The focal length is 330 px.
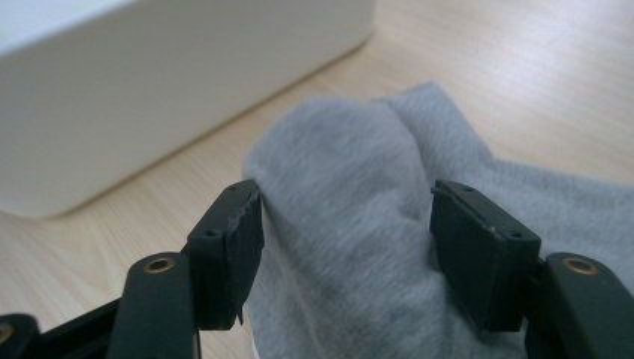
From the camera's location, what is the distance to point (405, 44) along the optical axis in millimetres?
232

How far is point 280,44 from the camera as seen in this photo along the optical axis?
182 mm

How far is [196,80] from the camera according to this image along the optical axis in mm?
166

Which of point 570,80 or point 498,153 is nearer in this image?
point 498,153

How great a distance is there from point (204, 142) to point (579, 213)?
20.7 cm

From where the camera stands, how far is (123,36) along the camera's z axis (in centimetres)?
12.9

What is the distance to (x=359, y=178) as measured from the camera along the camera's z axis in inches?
3.36

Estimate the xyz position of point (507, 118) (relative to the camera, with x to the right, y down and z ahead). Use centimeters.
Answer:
(11.5, -3.7, 19.2)

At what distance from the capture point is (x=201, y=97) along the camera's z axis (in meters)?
0.177

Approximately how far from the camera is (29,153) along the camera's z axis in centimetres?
14.4

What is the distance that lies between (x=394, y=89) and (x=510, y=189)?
0.092 m

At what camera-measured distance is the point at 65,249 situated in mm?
176

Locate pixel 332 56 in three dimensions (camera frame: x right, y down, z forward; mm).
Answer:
(11, -84, 218)

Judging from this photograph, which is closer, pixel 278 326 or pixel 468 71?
pixel 278 326

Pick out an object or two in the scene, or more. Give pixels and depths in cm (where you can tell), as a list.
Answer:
- bin wall [151, 90]: 15.5 cm
- cloth [352, 166]

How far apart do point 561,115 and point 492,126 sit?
42 millimetres

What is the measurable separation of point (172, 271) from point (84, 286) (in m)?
0.140

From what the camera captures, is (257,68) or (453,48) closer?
(257,68)
